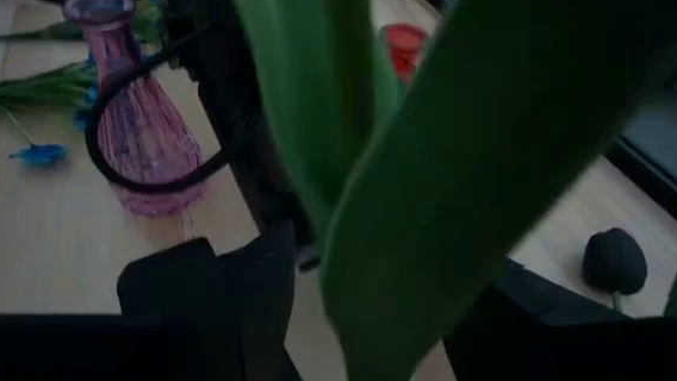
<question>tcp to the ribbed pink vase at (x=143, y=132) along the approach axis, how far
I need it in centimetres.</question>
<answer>14.1 centimetres.</answer>
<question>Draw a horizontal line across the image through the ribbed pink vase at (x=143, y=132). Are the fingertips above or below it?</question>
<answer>Below.</answer>
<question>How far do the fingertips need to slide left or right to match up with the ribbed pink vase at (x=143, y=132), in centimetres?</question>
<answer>Left: 12.5 centimetres.</answer>
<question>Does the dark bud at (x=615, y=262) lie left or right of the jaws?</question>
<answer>Right.</answer>
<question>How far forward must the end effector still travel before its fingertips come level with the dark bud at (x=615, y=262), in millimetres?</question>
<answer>120 millimetres.</answer>
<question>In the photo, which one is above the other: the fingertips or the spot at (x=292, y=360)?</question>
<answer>The fingertips.</answer>
